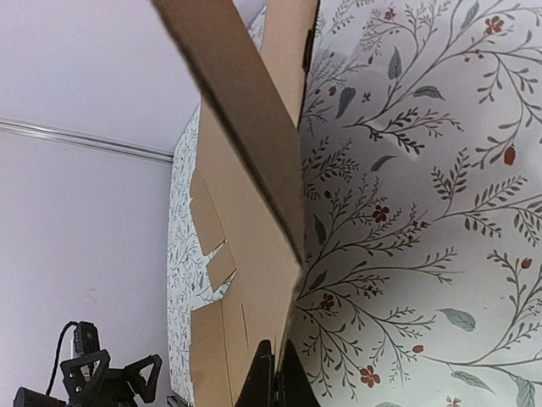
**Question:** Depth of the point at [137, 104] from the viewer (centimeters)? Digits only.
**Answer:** 67.9

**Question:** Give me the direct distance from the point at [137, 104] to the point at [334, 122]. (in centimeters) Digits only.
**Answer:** 61.6

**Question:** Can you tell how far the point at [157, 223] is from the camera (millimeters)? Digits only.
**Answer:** 819

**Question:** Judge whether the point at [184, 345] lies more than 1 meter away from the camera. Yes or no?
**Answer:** No

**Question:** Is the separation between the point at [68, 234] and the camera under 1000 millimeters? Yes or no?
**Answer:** Yes

